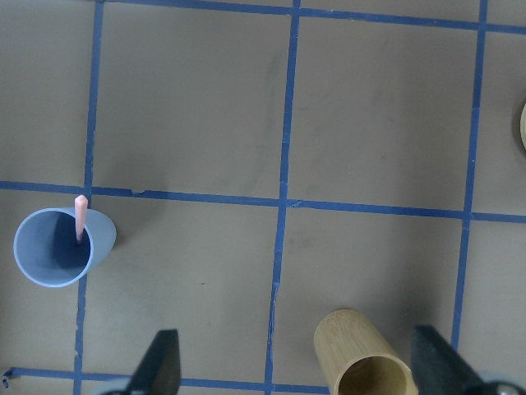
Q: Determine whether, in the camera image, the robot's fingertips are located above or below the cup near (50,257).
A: below
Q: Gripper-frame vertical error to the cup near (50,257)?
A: 37 mm down
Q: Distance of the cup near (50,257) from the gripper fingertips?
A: about 362 mm
